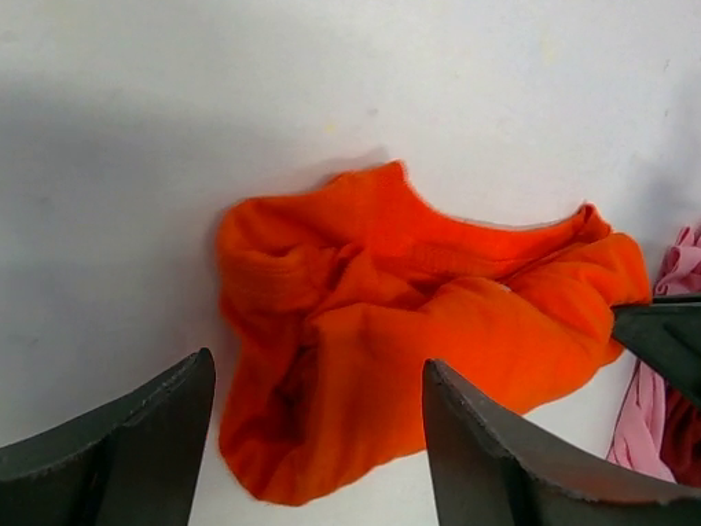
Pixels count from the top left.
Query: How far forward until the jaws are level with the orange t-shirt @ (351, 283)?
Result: approx. 46 millimeters
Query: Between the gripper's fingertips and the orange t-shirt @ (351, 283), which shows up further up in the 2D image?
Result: the orange t-shirt @ (351, 283)
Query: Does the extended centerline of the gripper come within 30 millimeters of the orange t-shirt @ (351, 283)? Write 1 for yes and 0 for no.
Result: 1
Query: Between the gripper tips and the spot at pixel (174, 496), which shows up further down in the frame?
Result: the spot at pixel (174, 496)
